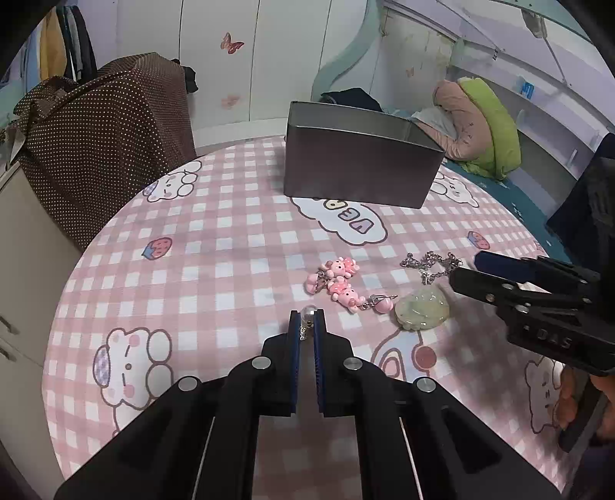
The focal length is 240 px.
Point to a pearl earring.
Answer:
(309, 312)

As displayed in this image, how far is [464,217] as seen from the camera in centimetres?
23.3

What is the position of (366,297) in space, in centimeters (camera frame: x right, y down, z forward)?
(3.8, 2.6, 15.2)

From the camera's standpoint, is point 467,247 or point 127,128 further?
point 127,128

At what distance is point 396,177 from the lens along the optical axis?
0.199 meters

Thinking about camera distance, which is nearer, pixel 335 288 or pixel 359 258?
pixel 335 288

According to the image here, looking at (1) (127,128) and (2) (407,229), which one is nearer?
(2) (407,229)

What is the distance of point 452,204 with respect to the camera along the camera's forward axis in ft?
0.813

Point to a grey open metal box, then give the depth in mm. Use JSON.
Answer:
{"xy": [359, 165], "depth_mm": 191}

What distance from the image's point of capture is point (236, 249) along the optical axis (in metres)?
0.168

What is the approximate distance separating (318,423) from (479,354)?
0.396 ft

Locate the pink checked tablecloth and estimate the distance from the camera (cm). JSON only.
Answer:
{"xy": [231, 246], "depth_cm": 16.9}

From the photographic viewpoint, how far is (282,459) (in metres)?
0.085

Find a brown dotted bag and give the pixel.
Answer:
(104, 135)

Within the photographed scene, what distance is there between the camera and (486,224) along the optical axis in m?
0.233

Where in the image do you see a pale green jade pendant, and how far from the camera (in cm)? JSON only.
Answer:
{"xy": [422, 309], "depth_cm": 14.2}

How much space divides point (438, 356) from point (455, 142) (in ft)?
4.578

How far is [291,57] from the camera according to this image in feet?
3.282

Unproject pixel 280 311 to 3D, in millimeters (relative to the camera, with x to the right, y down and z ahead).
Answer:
(-17, 32, 140)

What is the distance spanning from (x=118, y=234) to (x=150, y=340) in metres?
0.116

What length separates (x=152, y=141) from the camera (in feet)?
1.517

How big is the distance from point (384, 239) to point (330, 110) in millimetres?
158
